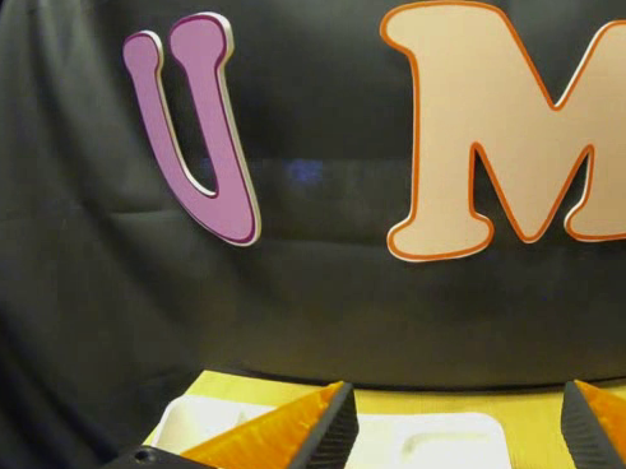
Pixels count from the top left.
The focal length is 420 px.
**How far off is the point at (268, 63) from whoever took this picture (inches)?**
15.1 in

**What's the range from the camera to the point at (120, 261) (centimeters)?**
57.9 cm

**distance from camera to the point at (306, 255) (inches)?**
18.3 in

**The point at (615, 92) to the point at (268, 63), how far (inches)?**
13.8 in

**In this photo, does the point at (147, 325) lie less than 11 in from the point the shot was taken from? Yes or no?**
No

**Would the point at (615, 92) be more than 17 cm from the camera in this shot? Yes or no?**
Yes

